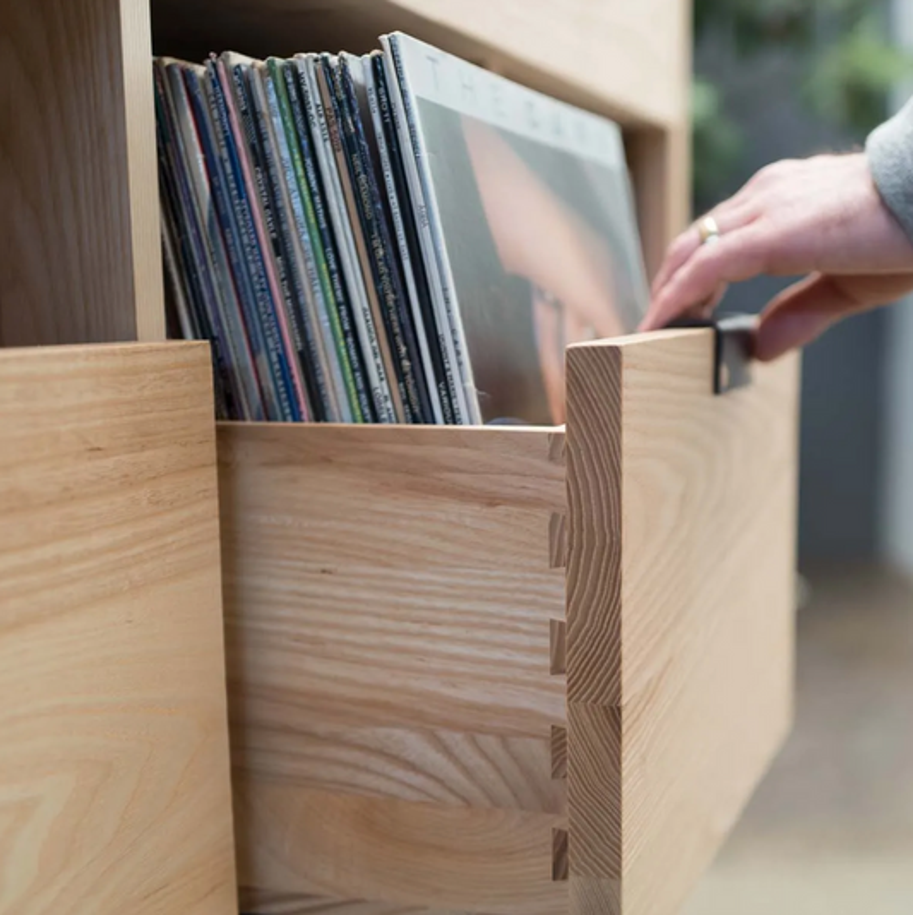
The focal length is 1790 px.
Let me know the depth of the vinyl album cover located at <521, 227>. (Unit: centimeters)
around 104.9cm
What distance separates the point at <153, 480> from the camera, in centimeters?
around 80.7cm
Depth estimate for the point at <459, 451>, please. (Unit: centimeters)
around 83.1cm
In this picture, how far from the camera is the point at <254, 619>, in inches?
around 34.4in
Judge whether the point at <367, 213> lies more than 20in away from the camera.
yes
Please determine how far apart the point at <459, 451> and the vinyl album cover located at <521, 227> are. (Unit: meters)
around 0.257m
